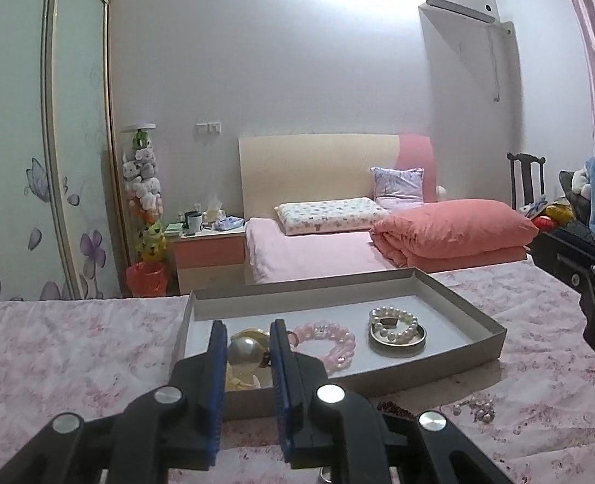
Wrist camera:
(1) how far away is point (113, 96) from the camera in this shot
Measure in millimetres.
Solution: ~1950 mm
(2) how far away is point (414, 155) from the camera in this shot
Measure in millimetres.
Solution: ~2399 mm
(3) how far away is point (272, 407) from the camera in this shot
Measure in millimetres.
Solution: ~246 mm
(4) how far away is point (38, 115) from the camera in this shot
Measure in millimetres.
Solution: ~1095 mm
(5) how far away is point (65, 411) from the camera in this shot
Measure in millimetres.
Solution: ~229 mm
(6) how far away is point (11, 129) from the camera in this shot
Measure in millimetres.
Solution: ~891 mm
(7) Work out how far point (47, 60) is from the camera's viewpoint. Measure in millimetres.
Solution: ~1066 mm
